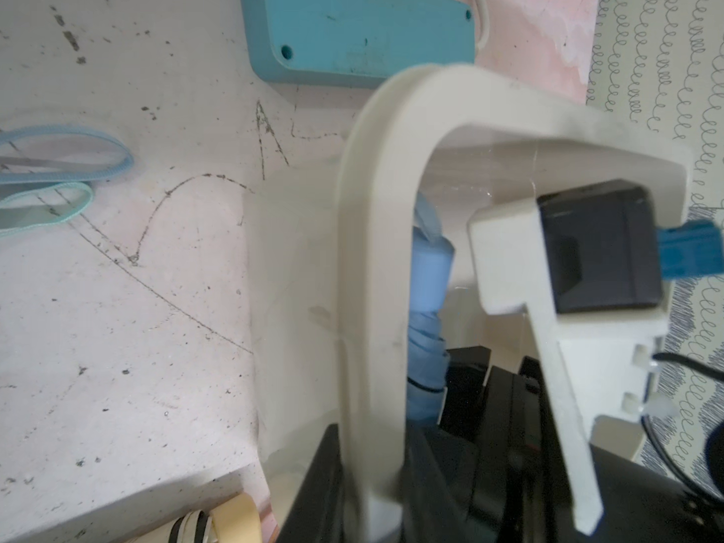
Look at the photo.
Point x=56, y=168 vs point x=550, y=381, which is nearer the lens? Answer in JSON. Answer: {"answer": "point x=550, y=381"}
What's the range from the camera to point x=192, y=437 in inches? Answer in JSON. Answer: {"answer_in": 7.7}
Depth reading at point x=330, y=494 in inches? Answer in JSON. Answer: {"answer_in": 2.9}
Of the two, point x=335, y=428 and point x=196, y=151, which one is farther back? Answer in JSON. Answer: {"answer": "point x=196, y=151"}
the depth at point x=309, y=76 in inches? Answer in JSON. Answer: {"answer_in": 6.9}
